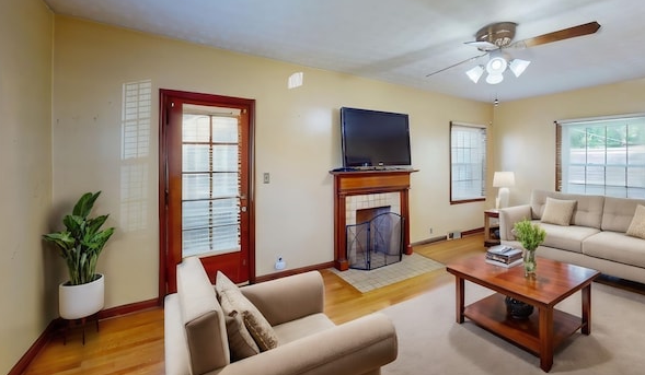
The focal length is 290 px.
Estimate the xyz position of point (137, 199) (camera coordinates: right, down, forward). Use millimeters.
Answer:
(-1736, 111, 2684)

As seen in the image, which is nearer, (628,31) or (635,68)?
(628,31)

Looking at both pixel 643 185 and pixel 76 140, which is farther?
pixel 643 185

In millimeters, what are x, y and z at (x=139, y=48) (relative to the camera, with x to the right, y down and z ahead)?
(-1709, -1300, 2652)

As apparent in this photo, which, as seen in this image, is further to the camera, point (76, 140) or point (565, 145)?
point (565, 145)

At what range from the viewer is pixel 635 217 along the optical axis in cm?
341

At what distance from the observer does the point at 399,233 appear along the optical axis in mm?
4369

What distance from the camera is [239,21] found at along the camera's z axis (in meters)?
2.46

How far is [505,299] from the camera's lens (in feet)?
8.68

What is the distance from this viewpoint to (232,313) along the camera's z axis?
1.26 meters

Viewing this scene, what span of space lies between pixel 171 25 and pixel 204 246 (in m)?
2.13

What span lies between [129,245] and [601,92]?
6630mm

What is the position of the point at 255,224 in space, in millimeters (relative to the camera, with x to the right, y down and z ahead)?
(-767, 423, 3302)

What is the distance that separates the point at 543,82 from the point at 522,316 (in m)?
3.63

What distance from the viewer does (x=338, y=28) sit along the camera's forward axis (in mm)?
2617

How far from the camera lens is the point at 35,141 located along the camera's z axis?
82.4 inches

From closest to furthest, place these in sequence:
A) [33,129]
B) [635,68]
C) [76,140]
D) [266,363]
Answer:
[266,363], [33,129], [76,140], [635,68]

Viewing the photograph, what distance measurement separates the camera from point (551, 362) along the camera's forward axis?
1971mm

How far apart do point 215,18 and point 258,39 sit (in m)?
0.50

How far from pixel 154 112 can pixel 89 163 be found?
28.0 inches

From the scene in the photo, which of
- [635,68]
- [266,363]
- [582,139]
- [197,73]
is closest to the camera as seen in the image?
[266,363]

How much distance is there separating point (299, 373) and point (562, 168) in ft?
18.9

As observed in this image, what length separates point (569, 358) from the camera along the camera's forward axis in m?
2.08
